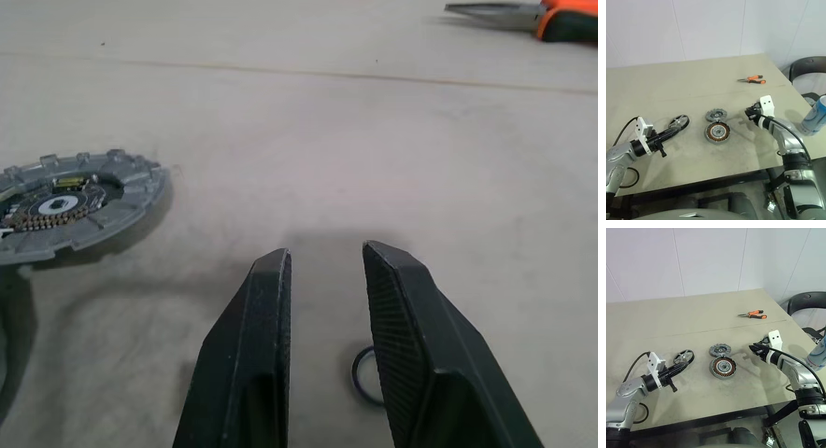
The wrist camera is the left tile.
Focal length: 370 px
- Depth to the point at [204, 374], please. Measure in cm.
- Approximately 6.1 centimetres.
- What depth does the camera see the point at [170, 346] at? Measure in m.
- Approximately 0.124 metres.
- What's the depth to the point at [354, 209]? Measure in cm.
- Approximately 15.6 centimetres.
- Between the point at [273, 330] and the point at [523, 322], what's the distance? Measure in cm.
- Approximately 9.4 centimetres.
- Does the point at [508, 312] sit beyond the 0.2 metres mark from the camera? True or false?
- False.
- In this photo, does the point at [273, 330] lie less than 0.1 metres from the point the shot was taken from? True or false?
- True.
